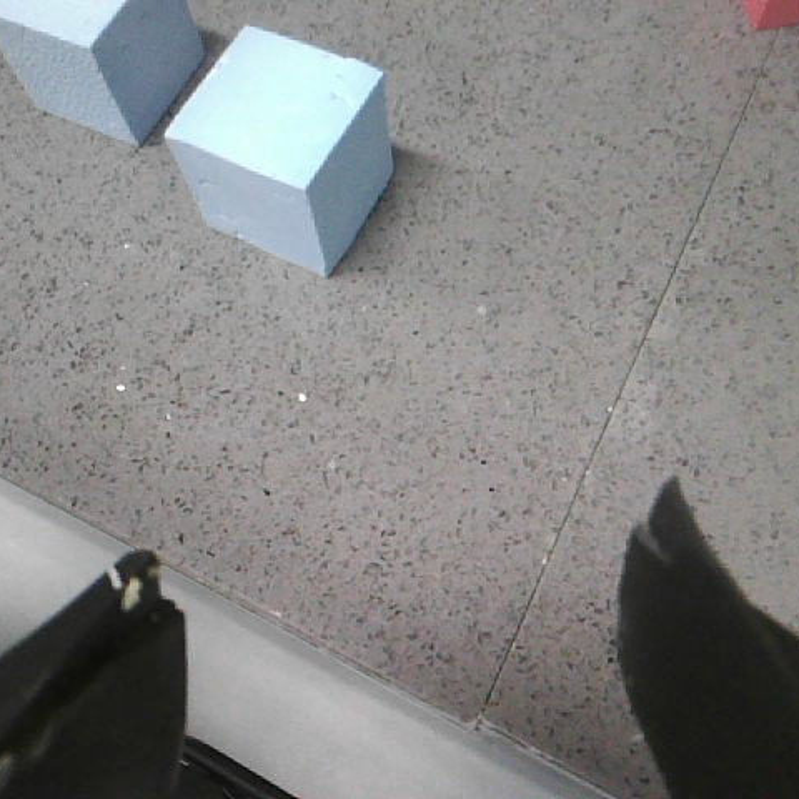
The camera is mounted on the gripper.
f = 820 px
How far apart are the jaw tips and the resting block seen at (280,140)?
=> 0.220 m
